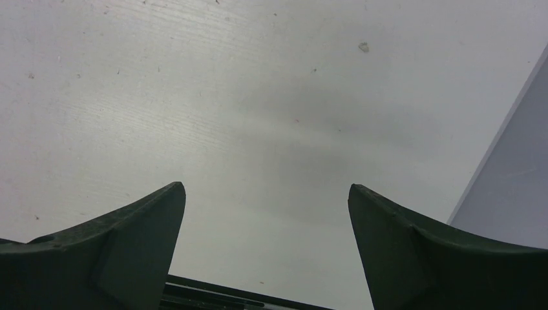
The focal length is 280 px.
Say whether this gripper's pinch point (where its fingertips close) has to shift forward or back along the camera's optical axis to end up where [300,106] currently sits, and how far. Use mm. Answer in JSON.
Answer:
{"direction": "forward", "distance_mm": 141}

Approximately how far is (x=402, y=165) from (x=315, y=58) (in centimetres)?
15.6

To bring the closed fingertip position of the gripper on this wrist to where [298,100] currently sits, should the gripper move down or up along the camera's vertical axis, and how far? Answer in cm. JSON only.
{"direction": "up", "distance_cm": 7.4}

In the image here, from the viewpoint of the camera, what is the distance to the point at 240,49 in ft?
0.886

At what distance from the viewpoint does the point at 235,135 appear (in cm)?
29.5

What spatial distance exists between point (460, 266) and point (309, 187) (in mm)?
257

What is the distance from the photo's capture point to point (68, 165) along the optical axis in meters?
0.295

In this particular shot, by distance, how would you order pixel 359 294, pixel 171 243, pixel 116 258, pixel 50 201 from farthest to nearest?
pixel 359 294
pixel 50 201
pixel 171 243
pixel 116 258

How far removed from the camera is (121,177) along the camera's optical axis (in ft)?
0.991

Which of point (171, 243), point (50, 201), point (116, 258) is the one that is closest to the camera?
point (116, 258)

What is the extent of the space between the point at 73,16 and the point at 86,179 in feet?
0.530

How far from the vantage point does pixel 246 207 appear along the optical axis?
322 mm

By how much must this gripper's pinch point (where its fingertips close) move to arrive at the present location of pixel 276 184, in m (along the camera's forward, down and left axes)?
(0.166, 0.015, -0.009)

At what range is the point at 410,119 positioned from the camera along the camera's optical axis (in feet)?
0.988

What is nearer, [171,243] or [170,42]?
[171,243]

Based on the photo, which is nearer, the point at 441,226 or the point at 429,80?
the point at 441,226

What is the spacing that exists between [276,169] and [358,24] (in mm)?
167

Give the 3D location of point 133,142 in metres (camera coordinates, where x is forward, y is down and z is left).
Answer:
(0.292, -0.013, 0.145)

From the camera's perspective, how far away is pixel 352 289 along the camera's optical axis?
36.7cm

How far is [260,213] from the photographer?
325 millimetres

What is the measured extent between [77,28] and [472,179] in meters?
0.448

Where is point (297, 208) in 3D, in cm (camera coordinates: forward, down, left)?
(32.6, 6.2, -3.0)

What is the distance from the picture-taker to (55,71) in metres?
0.266

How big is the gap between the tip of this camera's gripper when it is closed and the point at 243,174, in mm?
163

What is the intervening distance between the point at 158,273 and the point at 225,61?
0.694ft

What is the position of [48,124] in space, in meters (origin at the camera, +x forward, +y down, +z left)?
(0.281, -0.031, 0.227)

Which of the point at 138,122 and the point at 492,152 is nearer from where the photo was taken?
the point at 138,122
